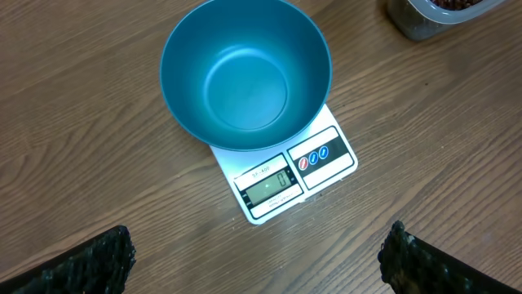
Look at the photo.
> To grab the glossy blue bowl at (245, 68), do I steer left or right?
Left.
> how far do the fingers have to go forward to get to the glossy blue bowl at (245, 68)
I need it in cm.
26.8 centimeters from the fingertips.
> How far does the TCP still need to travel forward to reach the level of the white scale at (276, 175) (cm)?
Something like 20.0 centimeters.
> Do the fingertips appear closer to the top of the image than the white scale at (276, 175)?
No.
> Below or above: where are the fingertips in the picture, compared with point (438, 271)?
In the picture, the fingertips are above point (438, 271).
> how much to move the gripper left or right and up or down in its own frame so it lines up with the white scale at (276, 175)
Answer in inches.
You'd move 0.7 inches to the right and 3.9 inches down.
